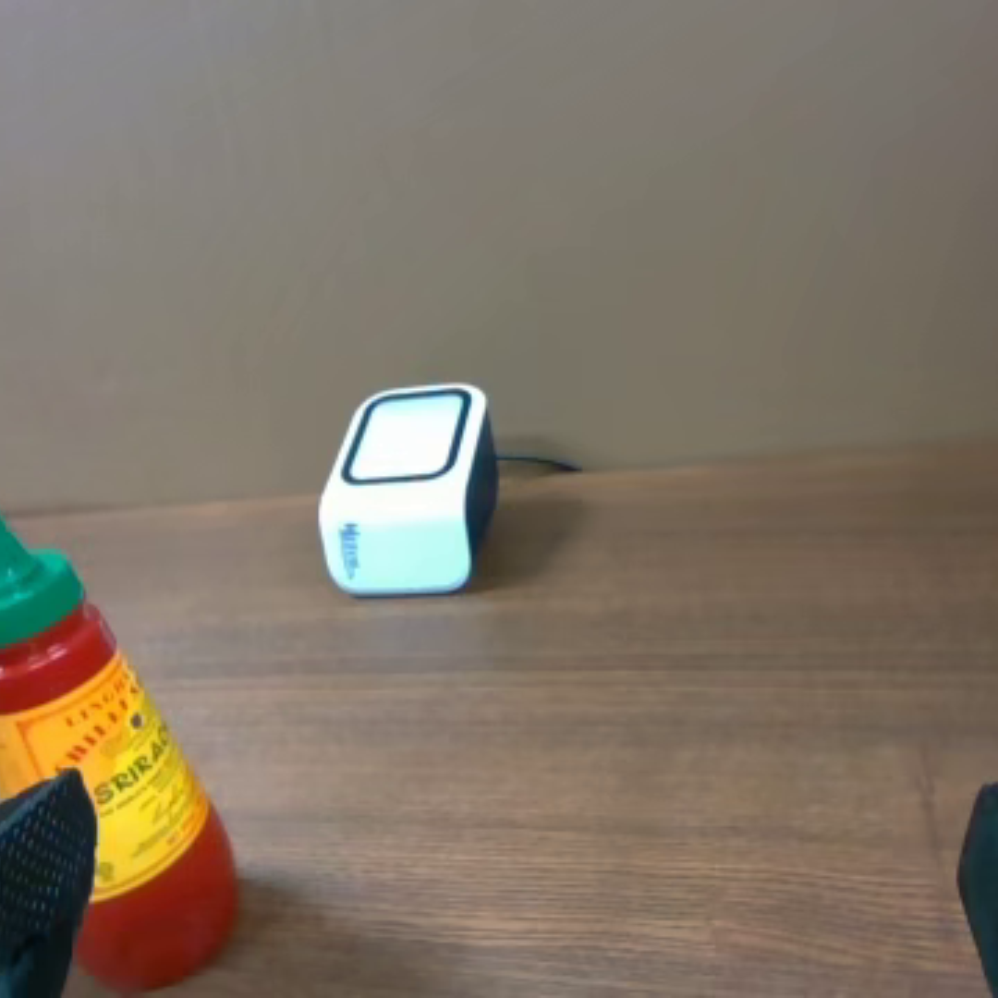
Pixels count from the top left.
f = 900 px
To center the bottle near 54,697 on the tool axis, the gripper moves 0.140m to the left and 0.091m down.
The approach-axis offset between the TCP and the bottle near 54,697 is 0.141m.
